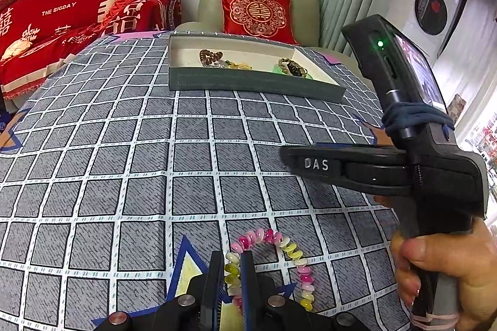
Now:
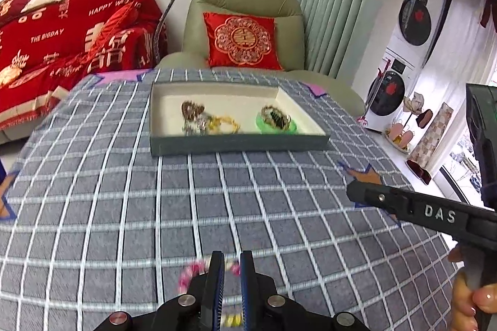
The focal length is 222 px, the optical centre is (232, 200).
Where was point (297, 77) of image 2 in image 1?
[311, 49]
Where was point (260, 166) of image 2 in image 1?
[278, 104]
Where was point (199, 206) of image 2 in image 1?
[216, 129]
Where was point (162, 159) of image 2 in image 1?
[178, 93]
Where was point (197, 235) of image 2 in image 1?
[213, 151]
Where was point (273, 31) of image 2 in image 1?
[288, 7]
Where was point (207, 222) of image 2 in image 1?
[225, 141]
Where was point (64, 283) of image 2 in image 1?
[62, 197]
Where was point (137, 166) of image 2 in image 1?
[153, 96]
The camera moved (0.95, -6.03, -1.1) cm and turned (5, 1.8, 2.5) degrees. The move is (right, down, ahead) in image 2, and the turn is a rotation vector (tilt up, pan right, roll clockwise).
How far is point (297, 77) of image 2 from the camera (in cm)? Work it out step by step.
In image 1: (311, 49)
Lens distortion: too large to triangulate
Estimated depth ~ 100.2 cm
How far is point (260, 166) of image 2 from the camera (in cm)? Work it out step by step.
In image 1: (278, 104)
Lens distortion: too large to triangulate
Estimated depth ~ 29.5 cm
